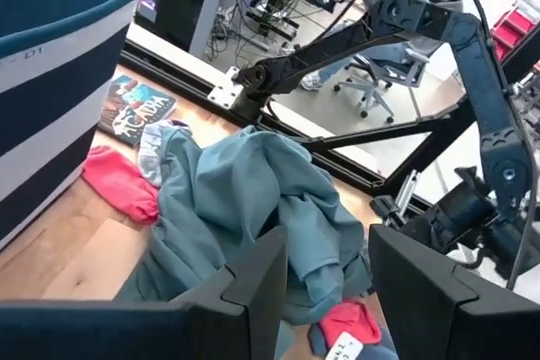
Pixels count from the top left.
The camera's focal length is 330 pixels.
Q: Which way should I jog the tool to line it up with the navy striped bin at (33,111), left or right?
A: Left
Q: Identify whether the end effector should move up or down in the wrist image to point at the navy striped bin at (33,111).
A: Up
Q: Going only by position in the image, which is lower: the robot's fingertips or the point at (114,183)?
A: The robot's fingertips
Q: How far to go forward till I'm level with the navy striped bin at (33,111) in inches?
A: 5.5 inches
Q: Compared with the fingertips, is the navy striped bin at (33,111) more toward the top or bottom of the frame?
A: Top
